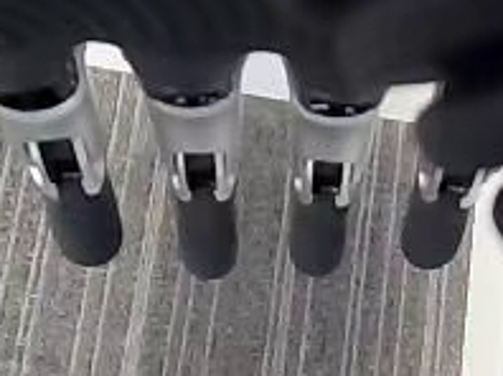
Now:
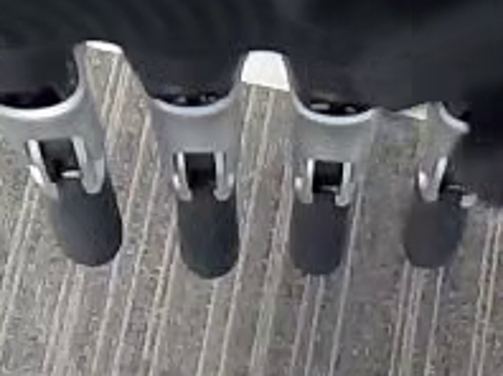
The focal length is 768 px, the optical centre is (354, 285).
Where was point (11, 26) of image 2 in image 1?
on the gripper
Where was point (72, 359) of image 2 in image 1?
out of view
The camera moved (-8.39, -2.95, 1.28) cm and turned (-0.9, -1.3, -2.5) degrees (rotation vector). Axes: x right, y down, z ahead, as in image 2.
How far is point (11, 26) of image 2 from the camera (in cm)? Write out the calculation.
In image 1: it moves with the camera, so can't triangulate
Estimated depth ≈ 8.3 cm
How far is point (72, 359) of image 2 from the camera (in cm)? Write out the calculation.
In image 1: out of view, so can't triangulate
Estimated depth ≈ 56.1 cm
